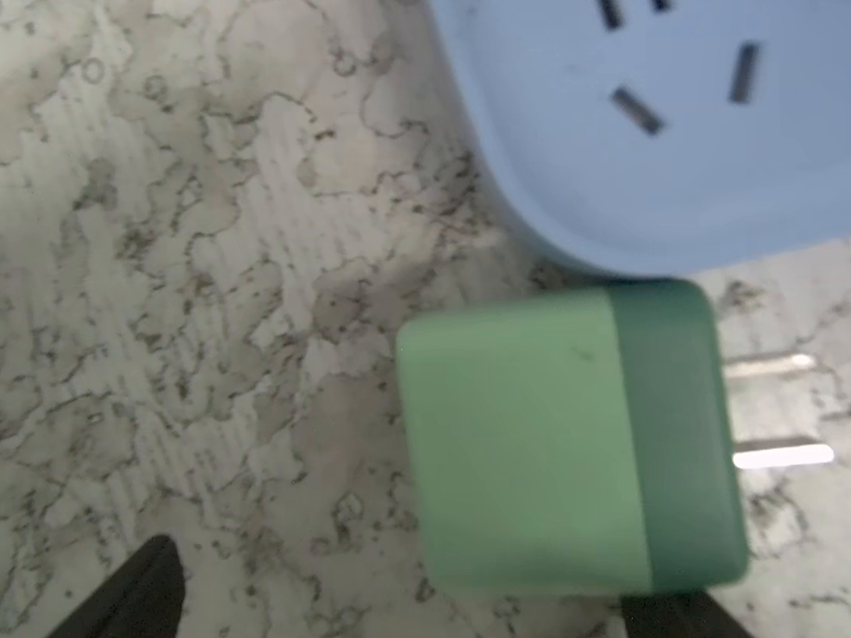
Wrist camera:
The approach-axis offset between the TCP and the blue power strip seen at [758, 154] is 0.7 in.
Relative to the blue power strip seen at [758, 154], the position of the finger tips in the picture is lower.
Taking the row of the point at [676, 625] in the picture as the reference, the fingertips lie above it.
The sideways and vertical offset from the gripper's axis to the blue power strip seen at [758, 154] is 2.3 in to the right and 2.6 in up.
